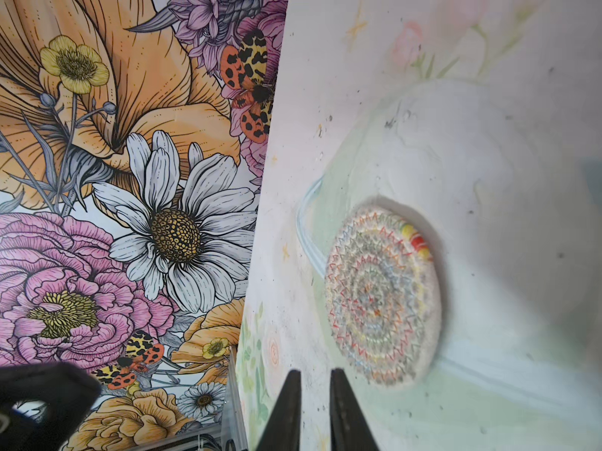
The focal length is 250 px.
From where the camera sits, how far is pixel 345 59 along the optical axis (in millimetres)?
213

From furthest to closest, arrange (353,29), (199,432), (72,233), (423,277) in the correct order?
(199,432), (72,233), (353,29), (423,277)

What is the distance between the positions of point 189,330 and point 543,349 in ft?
1.999

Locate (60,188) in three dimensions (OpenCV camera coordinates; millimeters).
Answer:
(-352, -50, 394)

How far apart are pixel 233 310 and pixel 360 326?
0.478 metres

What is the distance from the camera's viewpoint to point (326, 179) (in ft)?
0.763

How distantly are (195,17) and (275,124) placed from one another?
0.581 feet

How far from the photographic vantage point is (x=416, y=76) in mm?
144

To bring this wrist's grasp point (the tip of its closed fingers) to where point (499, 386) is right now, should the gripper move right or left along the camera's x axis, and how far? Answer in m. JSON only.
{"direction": "right", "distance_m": 0.075}

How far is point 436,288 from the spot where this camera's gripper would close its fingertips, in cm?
7.0

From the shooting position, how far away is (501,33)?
105mm

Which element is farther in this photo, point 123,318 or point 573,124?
point 123,318

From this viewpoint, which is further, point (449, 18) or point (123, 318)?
point (123, 318)

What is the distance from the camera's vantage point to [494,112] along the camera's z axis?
105mm

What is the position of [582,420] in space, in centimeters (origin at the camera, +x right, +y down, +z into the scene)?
(8.8, 5.7, 7.1)

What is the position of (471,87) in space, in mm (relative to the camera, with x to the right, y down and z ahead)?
(78, -59, 114)

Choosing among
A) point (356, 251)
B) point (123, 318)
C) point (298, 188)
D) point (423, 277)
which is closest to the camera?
point (423, 277)

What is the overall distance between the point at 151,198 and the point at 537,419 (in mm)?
502

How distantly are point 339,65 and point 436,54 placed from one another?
0.106 m

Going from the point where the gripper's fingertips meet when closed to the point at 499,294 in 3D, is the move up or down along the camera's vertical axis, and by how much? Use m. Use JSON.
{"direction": "up", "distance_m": 0.029}

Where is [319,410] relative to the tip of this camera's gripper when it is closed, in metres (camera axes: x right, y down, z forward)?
(0.013, 0.101, 0.128)

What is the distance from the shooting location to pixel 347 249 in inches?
7.17

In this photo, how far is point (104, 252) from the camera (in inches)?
17.57

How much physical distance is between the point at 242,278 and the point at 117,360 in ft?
0.952

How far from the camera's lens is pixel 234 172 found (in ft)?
1.552

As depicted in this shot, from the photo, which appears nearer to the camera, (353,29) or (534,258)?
(534,258)

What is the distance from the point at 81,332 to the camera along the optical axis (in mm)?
481
